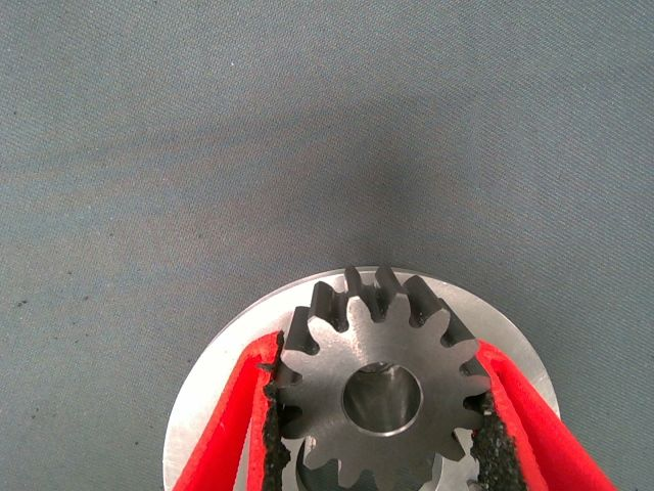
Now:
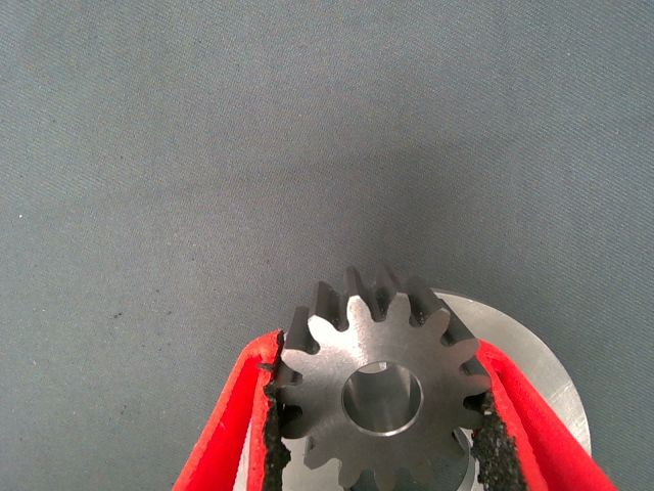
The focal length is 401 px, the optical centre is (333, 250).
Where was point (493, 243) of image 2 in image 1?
[453, 211]
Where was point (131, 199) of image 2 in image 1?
[31, 164]
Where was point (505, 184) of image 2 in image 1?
[466, 145]
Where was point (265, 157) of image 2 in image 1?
[192, 113]
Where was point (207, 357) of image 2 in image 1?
[134, 348]
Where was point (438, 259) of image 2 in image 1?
[394, 229]
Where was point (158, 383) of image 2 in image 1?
[77, 380]
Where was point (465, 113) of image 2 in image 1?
[421, 63]
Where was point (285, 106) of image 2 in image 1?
[214, 54]
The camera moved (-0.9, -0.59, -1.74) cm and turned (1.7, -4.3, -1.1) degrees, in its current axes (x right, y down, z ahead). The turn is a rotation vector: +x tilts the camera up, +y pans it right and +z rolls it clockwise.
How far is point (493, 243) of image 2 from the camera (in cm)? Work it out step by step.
Same point in image 1: (453, 211)
Lens distortion: small
With the camera's turn undone = (453, 211) rotated by (-1.7, 4.3, 1.1) degrees = (487, 225)
Parallax in y = 225 - 243 = -18 px
Pixels from centre = 225 - 250 = -25 px
Depth = (focal length * move down - pixels from centre * move ahead) / parallax = (401 * (-0.59) - (-25) * (-1.74)) / (-18) = (-236.59 - 43.5) / (-18) = -280.09 / (-18) = 15.6 cm
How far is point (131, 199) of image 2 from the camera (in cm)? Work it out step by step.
Same point in image 1: (31, 164)
Lens distortion: small
With the camera's turn undone = (31, 164) rotated by (-1.7, 4.3, 1.1) degrees = (79, 175)
Parallax in x = 79 - 131 = -52 px
Pixels from centre = 79 - 333 = -254 px
Depth = (focal length * move right - pixels from centre * move ahead) / parallax = (401 * (-0.9) - (-254) * (-1.74)) / (-52) = (-360.9 - 441.96) / (-52) = -802.86 / (-52) = 15.4 cm
